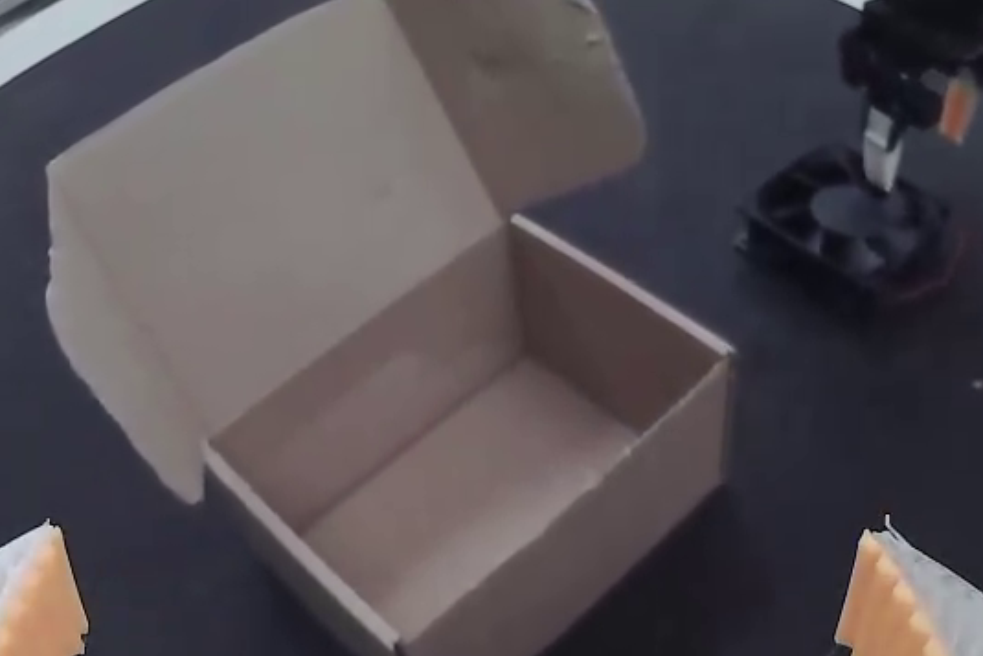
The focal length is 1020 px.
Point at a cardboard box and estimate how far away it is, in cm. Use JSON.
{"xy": [456, 421], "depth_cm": 49.2}
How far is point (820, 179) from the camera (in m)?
0.540
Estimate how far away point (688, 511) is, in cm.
43.8
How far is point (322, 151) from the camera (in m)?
0.396
